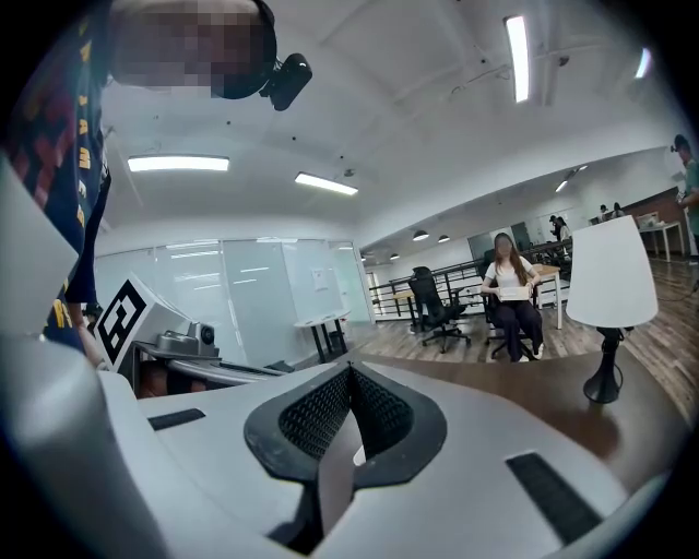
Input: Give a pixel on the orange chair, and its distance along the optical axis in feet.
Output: This image doesn't seem to have an orange chair in it.
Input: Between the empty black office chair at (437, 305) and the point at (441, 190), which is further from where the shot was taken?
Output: The point at (441, 190)
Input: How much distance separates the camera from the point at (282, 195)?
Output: 10 feet
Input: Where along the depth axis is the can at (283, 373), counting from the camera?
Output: This image doesn't seem to have a can in it.
